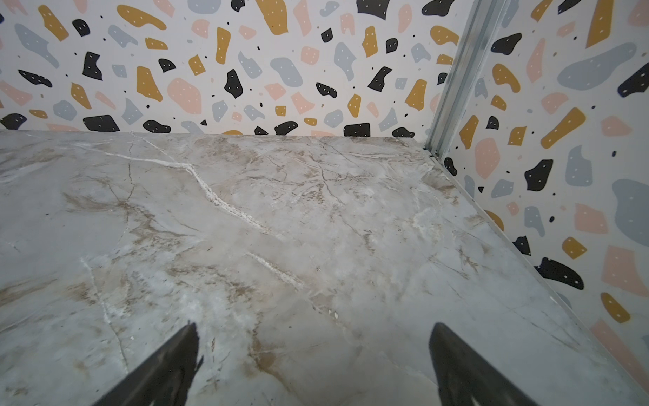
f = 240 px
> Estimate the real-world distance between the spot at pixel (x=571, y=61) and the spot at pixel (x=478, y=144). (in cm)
15.0 cm
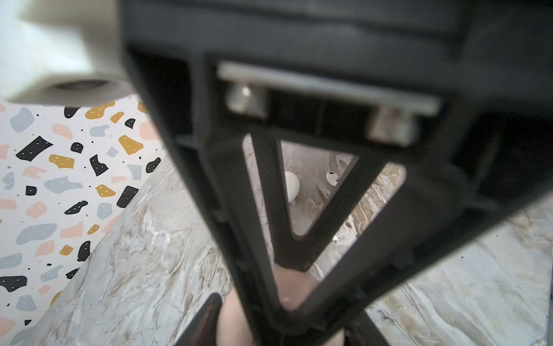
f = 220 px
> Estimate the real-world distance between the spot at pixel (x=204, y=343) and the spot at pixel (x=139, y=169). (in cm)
63.6 cm
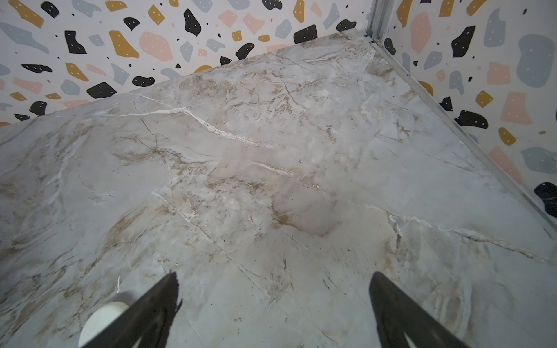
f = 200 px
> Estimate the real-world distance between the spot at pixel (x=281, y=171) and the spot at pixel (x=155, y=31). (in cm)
38.9 cm
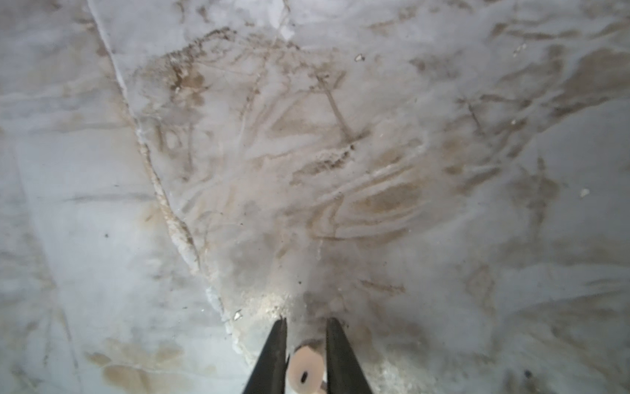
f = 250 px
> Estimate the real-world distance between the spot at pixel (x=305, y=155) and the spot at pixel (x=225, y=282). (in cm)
7.0 cm
